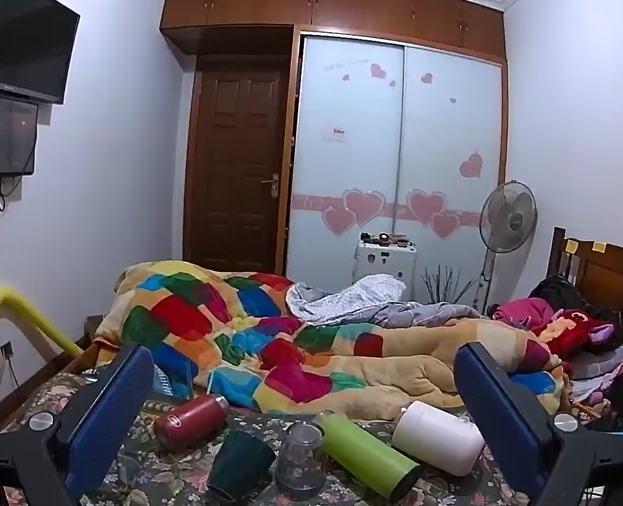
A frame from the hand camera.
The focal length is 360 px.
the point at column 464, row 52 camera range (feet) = 7
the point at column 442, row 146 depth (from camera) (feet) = 7
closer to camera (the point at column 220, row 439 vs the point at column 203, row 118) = point at column 220, row 439
